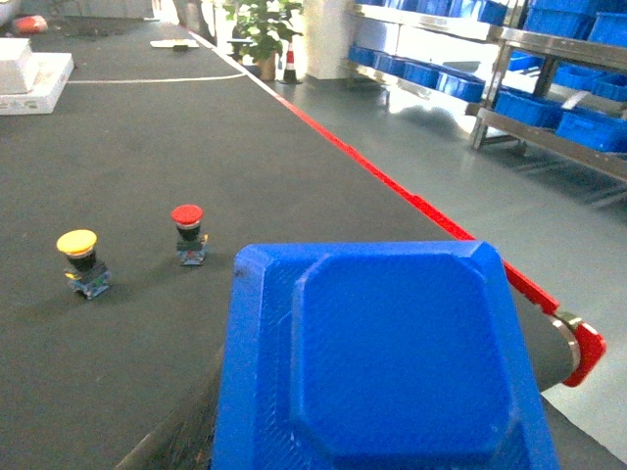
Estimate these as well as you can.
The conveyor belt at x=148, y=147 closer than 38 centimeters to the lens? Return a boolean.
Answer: false
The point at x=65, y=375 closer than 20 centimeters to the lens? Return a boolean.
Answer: false
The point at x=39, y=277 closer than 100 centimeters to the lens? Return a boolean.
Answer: true
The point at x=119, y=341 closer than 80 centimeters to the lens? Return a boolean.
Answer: true
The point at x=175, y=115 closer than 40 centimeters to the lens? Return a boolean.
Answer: false
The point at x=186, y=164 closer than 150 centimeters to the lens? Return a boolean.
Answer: true
